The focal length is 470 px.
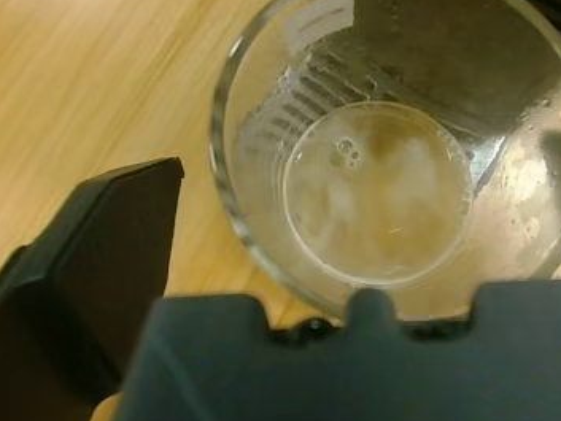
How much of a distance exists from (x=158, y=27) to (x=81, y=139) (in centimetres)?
5.6

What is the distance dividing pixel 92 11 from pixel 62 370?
0.17 m

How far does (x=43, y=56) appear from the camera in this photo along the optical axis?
0.701 ft

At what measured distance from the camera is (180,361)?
0.05m

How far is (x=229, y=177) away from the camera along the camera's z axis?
0.320 feet

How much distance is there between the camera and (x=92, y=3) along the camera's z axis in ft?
0.70

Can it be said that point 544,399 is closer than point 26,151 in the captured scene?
Yes

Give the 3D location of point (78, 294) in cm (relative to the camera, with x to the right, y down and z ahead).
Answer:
(-3.2, 1.3, 8.3)

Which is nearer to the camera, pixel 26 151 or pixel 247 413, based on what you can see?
pixel 247 413

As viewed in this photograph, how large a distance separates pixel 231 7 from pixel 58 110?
83 millimetres

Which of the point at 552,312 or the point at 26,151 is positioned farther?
the point at 26,151

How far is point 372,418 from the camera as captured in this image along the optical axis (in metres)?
0.04

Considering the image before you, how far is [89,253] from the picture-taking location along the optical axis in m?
0.09

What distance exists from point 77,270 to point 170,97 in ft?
0.44

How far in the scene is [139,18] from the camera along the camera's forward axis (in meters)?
0.21

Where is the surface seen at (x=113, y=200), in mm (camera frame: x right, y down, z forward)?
(-31, -2, 96)

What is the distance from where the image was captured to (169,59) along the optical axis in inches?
8.19

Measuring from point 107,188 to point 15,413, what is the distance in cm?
3.9

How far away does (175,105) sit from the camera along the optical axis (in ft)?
0.67

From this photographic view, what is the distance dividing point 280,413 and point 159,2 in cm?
20.5

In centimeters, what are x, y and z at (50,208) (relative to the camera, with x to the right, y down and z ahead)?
(-8.9, -0.1, 20.4)
